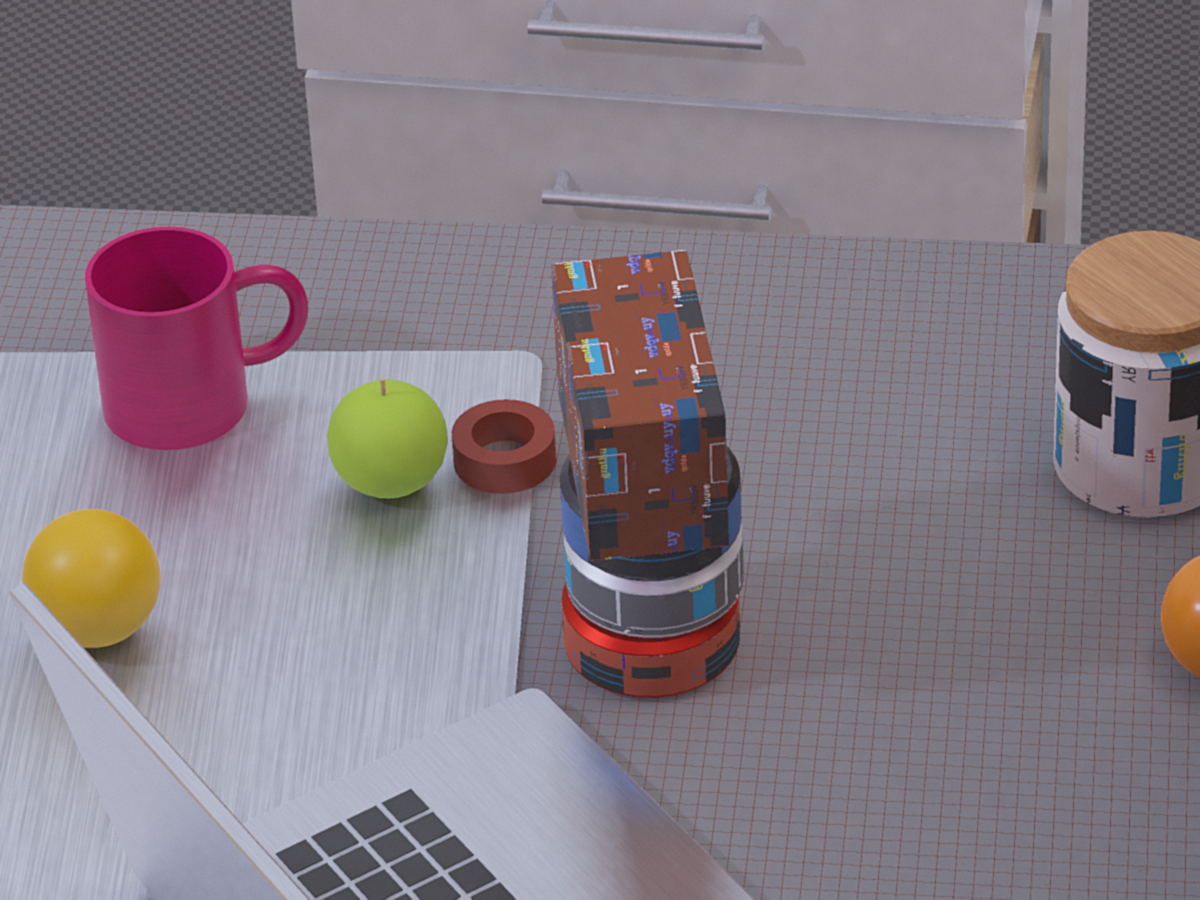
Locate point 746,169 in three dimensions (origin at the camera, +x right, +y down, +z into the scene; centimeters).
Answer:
(10.7, -20.5, 344.9)

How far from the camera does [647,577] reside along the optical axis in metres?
2.199

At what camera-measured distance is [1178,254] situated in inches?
90.73

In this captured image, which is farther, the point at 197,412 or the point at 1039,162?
the point at 1039,162

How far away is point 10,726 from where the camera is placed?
2244mm

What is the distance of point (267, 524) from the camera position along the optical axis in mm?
2353

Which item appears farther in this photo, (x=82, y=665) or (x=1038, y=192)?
(x=1038, y=192)

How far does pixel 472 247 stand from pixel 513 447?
176 mm

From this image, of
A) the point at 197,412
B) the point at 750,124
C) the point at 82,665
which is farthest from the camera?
the point at 750,124

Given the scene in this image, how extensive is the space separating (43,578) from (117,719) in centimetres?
30.2

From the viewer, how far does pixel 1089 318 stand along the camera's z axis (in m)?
2.273

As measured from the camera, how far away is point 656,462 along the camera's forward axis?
6.992 ft

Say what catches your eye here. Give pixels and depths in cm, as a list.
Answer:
- box [640,405]: 212.5 cm
- mug [177,335]: 235.6 cm

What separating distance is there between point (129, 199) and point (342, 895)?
6.922 feet

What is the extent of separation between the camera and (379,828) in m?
2.161

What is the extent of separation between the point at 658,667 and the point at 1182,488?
0.286m

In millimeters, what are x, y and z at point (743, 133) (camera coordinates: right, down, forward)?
(104, -230, 3429)

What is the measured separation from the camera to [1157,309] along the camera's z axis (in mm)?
2271
